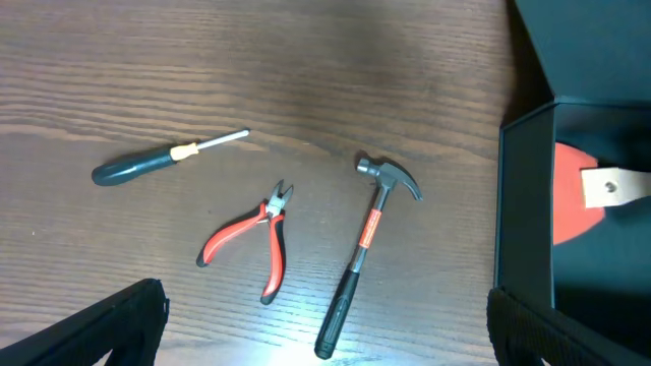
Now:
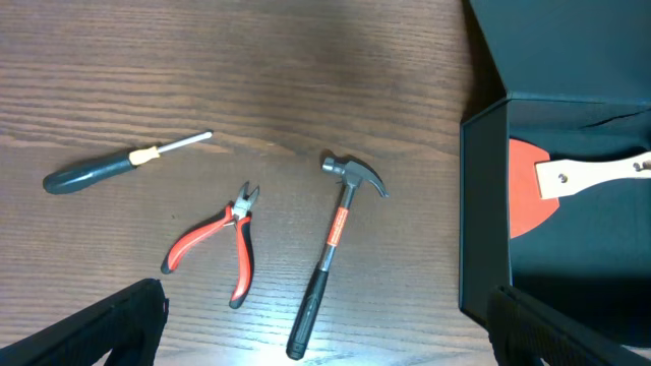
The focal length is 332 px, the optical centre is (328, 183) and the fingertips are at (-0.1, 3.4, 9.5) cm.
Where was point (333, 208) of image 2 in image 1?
[366, 209]
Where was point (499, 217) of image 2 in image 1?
[541, 225]
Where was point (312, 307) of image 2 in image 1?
[342, 308]
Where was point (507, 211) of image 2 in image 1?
[550, 220]
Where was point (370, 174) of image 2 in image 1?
[405, 176]
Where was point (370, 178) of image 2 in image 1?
[405, 180]
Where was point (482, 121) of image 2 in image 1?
[524, 125]
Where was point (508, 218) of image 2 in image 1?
[551, 227]
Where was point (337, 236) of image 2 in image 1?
[369, 238]
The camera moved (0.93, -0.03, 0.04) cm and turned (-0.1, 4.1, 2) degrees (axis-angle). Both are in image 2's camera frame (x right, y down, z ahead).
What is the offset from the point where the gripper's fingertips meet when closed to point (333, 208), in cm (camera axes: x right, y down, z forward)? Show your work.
In image 1: (366, 209)
Lens distortion: small
Corrected for the turn = (366, 209) rotated by (0.1, -4.1, -2) degrees = (343, 207)
Shift in x = 343 - 333 = 10 px
Pixels from centre = 343 - 328 = 15 px
Depth = (focal length × move right - pixels from centre × move ahead) / shift = (332 × 0.93 - 15 × 0.04) / 10 = (308.76 - 0.6) / 10 = 308.16 / 10 = 30.8 cm
Right of the camera = (x - centre x) × depth / focal length = (333 - 328) × 30.8 / 332 = 0.5 cm
Down from the camera = (y - centre y) × depth / focal length = (208 - 183) × 30.8 / 332 = 2.3 cm
From the fingertips = (right, down, depth) - fingertips = (0.5, 2.3, 30.8) - (-0.1, 3.4, 9.5) = (0.6, -1.1, 21.3) cm
Would closing now pinch that exact spot? no
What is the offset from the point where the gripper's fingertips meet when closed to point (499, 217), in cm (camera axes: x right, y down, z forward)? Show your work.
In image 1: (541, 225)
Lens distortion: small, but there's too little parallax to triangulate reliably
Estimated depth ≈ 25.5 cm
Right of the camera ≈ 13.3 cm
Down from the camera ≈ 2.6 cm
From the fingertips = (right, down, depth) - fingertips = (13.3, 2.6, 25.5) - (-0.1, 3.4, 9.5) = (13.4, -0.8, 16.0) cm
Would closing now pinch that exact spot? no
